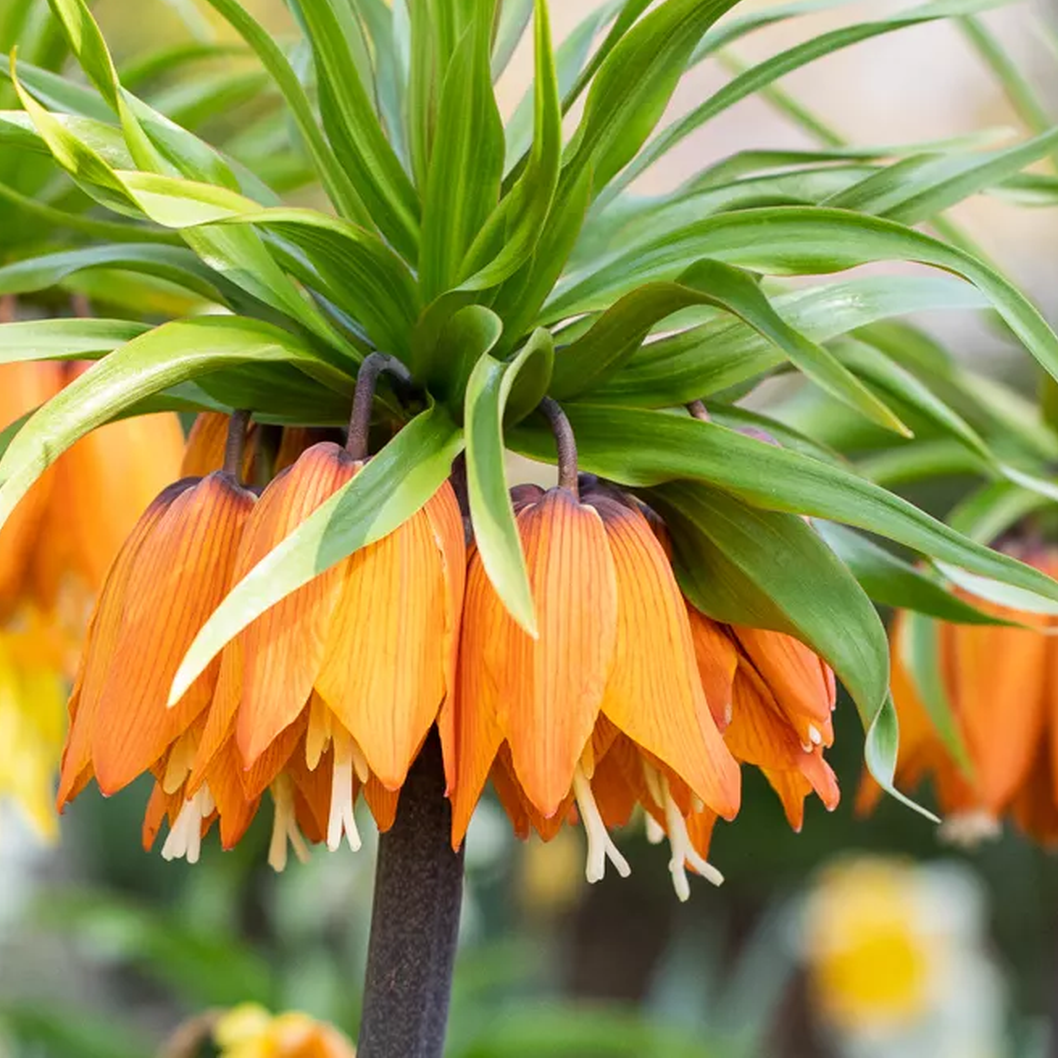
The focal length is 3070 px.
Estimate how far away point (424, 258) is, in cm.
45.2
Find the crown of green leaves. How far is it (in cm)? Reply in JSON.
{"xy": [479, 194], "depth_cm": 45.0}
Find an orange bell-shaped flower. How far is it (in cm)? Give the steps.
Location: (152, 652)
Edges: (147, 842), (194, 479)
Size in the image = sqrt((194 - 147)^2 + (842 - 479)^2) = 366 px
Real size ≈ 5.2 cm
Distance from the camera = focal length * real size / size in the image = 3070 * 5.2 / 366 = 43.6 cm
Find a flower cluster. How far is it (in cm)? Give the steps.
Location: (434, 674)
Edges: (86, 647), (833, 710)
Size in the image = sqrt((833 - 86)^2 + (710 - 647)^2) = 750 px
Real size ≈ 10.5 cm
Distance from the camera = focal length * real size / size in the image = 3070 * 10.5 / 750 = 43.0 cm
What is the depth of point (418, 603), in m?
0.42
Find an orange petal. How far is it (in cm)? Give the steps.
Location: (660, 663)
Edges: (613, 504), (702, 803)
Size in the image = sqrt((702 - 613)^2 + (803 - 504)^2) = 312 px
Real size ≈ 4.4 cm
Distance from the camera = focal length * real size / size in the image = 3070 * 4.4 / 312 = 43.3 cm
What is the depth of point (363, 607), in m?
0.42
